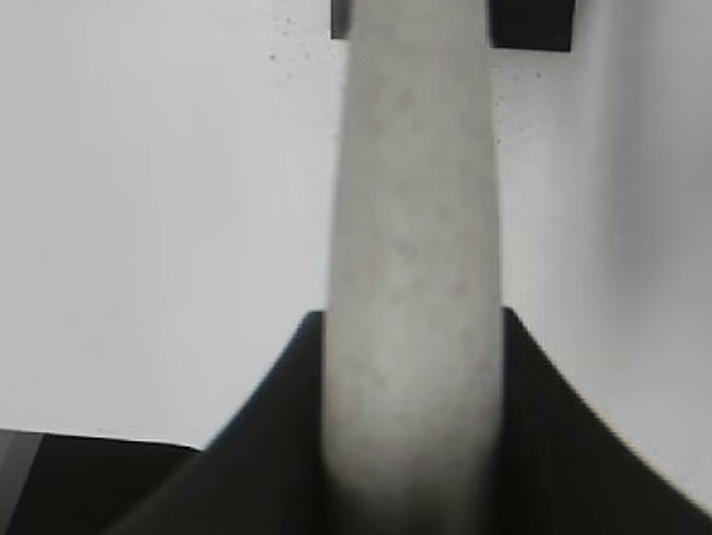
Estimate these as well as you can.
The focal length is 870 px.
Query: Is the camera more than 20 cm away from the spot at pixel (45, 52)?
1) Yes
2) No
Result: 1
